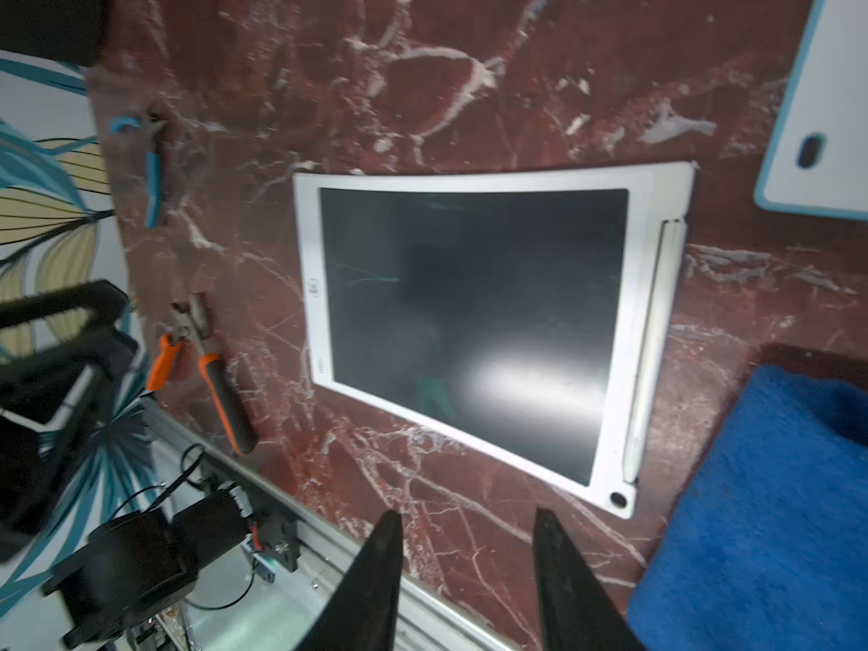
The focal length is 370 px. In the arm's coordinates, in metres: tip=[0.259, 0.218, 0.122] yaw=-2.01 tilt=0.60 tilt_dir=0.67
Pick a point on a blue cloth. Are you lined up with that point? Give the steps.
Blue cloth: pixel (830, 538)
Going straight down, the gripper lands at: (583, 385)
Gap right in the image ≈ 0.092 m
Gap up in the image ≈ -0.024 m
Image right, in the arm's axes = (cos(yaw), sin(yaw)) = (cos(-2.01), sin(-2.01)) = (-0.425, -0.905)
Image up, in the arm's axes = (-sin(yaw), cos(yaw)) = (0.905, -0.425)
Move = gap right × image right + gap up × image up = 0.092 × (-0.425, -0.905) + (-0.024) × (0.905, -0.425) = (-0.061, -0.073) m
Goal = tip + move = (0.259, 0.218) + (-0.061, -0.073) = (0.198, 0.145) m
Distance to move = √((-0.061)² + (-0.073)²) = 0.095 m
Lined up (within 0.02 m)? 0.095 ≥ 0.02, so no
